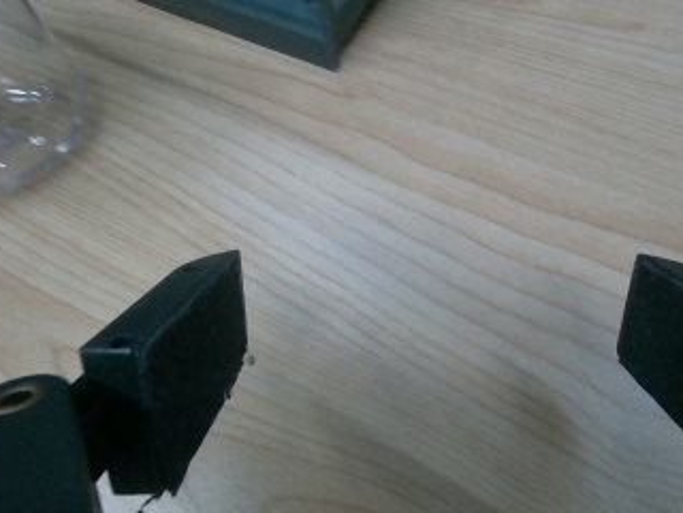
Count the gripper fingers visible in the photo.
There are two gripper fingers visible.
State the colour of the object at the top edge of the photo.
It is dark green, with a slightly bluish tint.
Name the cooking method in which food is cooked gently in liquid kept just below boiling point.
Simmering
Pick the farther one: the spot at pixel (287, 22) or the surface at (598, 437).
spot at pixel (287, 22)
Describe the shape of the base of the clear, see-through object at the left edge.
Round, with a curved rim
